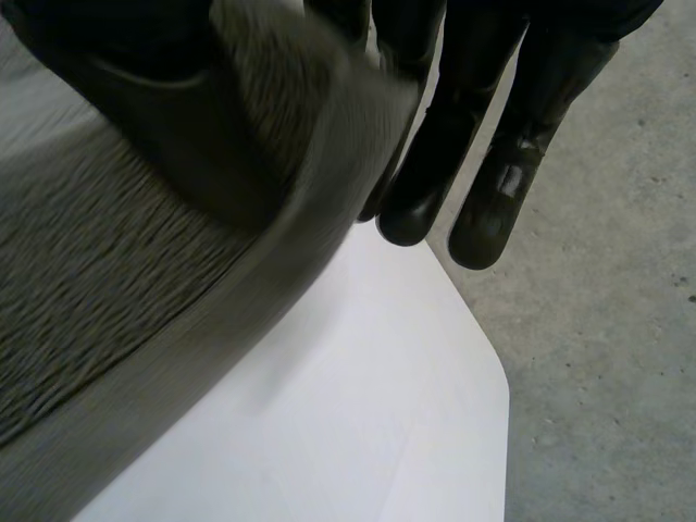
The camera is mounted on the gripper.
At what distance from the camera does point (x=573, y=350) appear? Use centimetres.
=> 50.4 cm
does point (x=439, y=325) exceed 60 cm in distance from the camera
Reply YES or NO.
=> NO
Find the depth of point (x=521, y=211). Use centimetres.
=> 47.9 cm
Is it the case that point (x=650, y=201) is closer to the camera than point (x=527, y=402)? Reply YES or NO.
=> YES
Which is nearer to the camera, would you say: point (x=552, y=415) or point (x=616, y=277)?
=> point (x=616, y=277)
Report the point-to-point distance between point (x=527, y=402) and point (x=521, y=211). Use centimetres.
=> 25.0 cm
